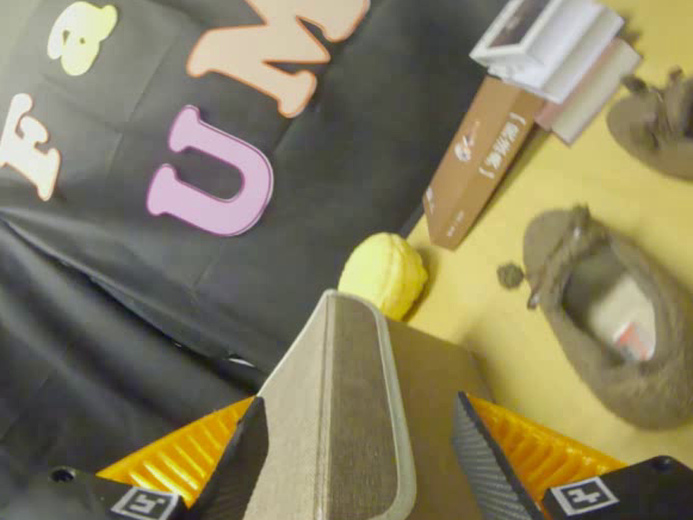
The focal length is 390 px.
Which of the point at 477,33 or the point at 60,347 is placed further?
the point at 60,347

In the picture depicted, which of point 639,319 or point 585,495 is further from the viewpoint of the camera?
point 639,319

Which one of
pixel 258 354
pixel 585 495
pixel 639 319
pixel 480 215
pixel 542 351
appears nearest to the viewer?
pixel 585 495

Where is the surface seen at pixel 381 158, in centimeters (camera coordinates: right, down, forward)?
(7.6, -26.3, 84.9)

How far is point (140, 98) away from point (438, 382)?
3.159 ft

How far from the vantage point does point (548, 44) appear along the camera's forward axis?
347 mm

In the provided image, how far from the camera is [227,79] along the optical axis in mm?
773

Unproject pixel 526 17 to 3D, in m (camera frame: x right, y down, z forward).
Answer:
(0.229, -0.360, 0.371)

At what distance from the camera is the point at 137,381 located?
0.898m

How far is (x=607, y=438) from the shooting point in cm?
18.9

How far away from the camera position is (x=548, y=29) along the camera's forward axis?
12.86 inches

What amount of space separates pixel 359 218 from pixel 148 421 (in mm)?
809

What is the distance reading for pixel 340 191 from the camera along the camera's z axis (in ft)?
2.932

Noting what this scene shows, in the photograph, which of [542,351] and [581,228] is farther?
[542,351]

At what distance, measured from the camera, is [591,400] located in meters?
0.224

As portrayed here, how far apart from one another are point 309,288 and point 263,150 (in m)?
0.419

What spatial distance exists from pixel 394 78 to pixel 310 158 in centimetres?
27.9

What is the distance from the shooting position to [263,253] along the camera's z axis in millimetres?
984

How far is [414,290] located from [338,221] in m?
0.424

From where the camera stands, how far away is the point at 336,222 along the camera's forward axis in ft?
3.059

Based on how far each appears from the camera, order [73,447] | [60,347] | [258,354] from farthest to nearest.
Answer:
[258,354] → [60,347] → [73,447]

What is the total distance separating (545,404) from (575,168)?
0.971 ft

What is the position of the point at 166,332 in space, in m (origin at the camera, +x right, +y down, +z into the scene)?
(-0.543, 0.250, 1.073)
